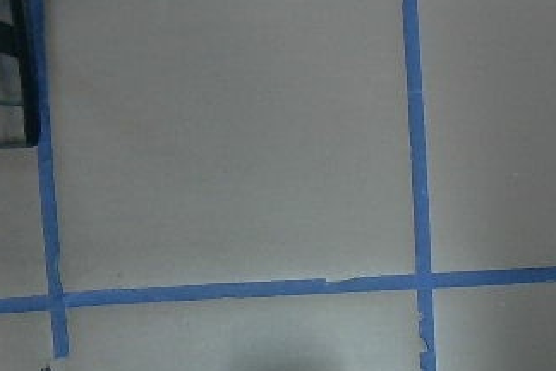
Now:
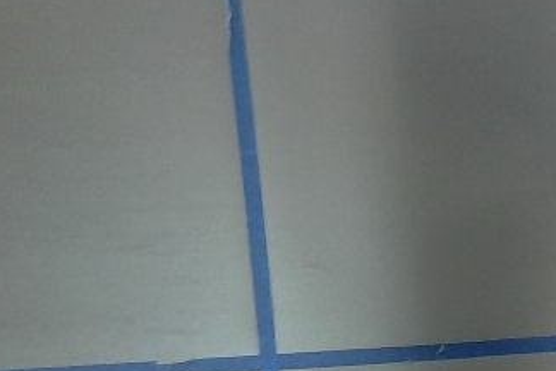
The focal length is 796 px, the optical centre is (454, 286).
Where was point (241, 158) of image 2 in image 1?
[406, 96]
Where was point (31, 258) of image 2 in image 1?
[222, 184]
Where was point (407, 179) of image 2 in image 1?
[551, 114]
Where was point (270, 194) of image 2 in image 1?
[430, 128]
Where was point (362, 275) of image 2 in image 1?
[510, 201]
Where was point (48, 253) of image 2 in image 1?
[237, 179]
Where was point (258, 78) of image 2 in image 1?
[423, 26]
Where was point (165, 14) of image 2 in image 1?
out of view
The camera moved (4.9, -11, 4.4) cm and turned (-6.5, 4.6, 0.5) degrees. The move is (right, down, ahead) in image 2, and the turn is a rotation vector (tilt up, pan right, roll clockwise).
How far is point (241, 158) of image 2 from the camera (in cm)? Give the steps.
Same point in image 1: (406, 96)
Lens distortion: small
Without the rotation = (406, 96) rotated by (6.5, -4.6, -0.5) degrees = (336, -4)
Disparity in y = -4 - 158 = -162 px
Pixels from centre = -4 - 286 = -290 px
Depth = (focal length * move down - pixels from centre * move ahead) / disparity = (796 * (-11) - (-290) * 4.4) / (-162) = (-8756 - (-1276)) / (-162) = -7480 / (-162) = 46.2 cm
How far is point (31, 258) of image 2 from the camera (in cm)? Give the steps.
Same point in image 1: (222, 184)
Lens distortion: small
Without the rotation = (222, 184) rotated by (6.5, -4.6, -0.5) degrees = (144, 89)
Disparity in y = 89 - 258 = -169 px
Pixels from centre = 89 - 286 = -197 px
Depth = (focal length * move down - pixels from centre * move ahead) / disparity = (796 * (-11) - (-197) * 4.4) / (-169) = (-8756 - (-866.8)) / (-169) = -7889.2 / (-169) = 46.7 cm
